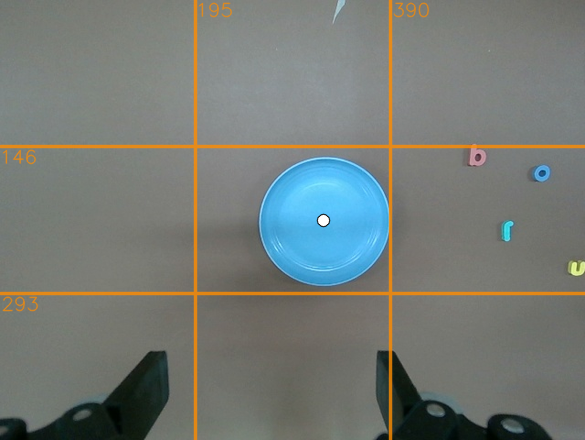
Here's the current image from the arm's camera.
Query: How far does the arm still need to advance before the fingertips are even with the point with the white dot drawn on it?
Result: 390 mm.
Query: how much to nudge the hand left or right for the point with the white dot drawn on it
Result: Right: 54 mm.
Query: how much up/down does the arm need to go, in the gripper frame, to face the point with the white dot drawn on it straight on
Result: Up: 34 mm.
